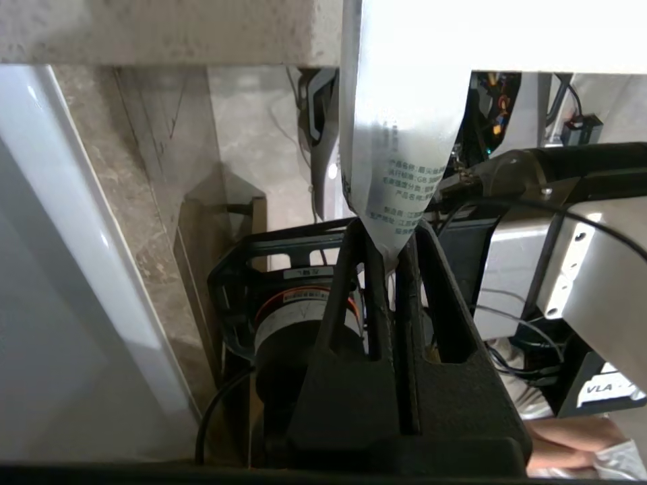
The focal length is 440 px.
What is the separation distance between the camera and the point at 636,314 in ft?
1.091

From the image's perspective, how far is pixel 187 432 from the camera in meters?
1.095

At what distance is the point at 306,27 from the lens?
213 millimetres

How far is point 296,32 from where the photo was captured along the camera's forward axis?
214 mm

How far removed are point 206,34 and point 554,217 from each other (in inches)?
12.00

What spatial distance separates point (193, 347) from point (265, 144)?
24.92 inches

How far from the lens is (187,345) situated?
858 millimetres

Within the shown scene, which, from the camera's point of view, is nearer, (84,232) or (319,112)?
(84,232)

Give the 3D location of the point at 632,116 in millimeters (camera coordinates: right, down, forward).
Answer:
(943, -386, 1273)

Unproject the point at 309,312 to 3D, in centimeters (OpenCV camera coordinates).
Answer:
(-1.0, 5.2, 32.5)

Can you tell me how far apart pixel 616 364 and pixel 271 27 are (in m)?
0.382

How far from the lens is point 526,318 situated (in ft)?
1.394

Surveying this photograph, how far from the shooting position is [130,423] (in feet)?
3.616

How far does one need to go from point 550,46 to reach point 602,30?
1.12 inches

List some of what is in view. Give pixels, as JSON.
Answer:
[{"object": "long translucent packet", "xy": [402, 149]}]

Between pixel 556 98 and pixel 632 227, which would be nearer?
pixel 632 227

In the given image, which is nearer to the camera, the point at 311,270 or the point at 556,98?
the point at 311,270

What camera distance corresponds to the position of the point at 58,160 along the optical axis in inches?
20.39
